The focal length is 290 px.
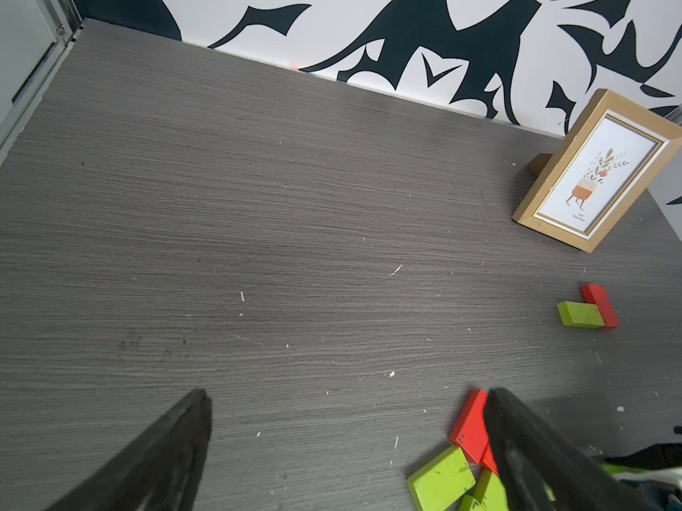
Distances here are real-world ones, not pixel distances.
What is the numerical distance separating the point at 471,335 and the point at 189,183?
0.39 metres

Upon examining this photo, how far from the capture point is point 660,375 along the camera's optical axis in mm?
410

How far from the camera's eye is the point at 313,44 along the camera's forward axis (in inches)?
19.06

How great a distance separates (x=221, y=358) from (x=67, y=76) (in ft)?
1.31

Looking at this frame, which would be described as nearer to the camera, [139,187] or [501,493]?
[501,493]

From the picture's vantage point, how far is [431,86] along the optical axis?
0.56 m

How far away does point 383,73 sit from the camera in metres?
0.53

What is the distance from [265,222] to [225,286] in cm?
8.8

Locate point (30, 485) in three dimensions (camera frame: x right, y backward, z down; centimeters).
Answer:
(-21.9, -20.8, 15.2)

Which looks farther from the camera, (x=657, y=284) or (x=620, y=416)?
(x=657, y=284)

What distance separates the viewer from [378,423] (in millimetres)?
285

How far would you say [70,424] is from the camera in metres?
0.23

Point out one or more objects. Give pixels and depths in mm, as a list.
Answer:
- lime block (581, 314): 401 mm

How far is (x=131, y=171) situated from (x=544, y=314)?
0.56 meters

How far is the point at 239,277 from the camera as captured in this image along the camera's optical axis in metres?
0.31

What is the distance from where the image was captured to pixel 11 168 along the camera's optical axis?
0.968 ft

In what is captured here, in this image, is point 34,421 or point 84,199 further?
point 84,199

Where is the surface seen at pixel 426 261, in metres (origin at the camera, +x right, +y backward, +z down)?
(0.116, -0.385, 0.006)
